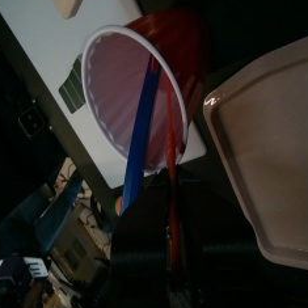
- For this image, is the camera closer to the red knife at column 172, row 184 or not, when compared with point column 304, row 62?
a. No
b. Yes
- b
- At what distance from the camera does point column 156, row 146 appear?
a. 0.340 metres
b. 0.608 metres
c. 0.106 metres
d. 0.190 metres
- d
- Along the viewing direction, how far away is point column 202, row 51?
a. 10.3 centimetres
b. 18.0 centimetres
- b
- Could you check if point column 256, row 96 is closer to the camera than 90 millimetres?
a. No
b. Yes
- a
